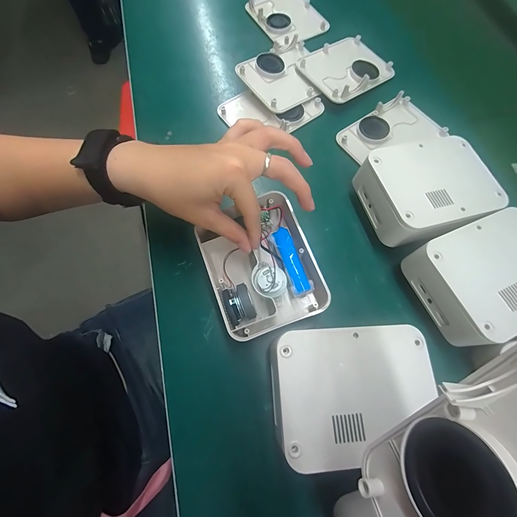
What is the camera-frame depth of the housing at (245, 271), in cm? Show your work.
Edge pixels: (259, 196), (305, 318)
True span parallel to the image plane ≈ 13.3 cm
Span in pixels = √((305 - 259)² + (318 - 196)²) = 130 px
Focal length ≈ 270 px
Distance = focal length × true span / span in pixels = 270 × 13.3 / 130 = 27.6 cm
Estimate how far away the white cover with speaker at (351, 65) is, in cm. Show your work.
Edge pixels: (295, 63), (394, 74)
True span parallel to the image plane ≈ 14.2 cm
Span in pixels = √((394 - 295)² + (74 - 63)²) = 100 px
Distance = focal length × true span / span in pixels = 270 × 14.2 / 100 = 38.3 cm
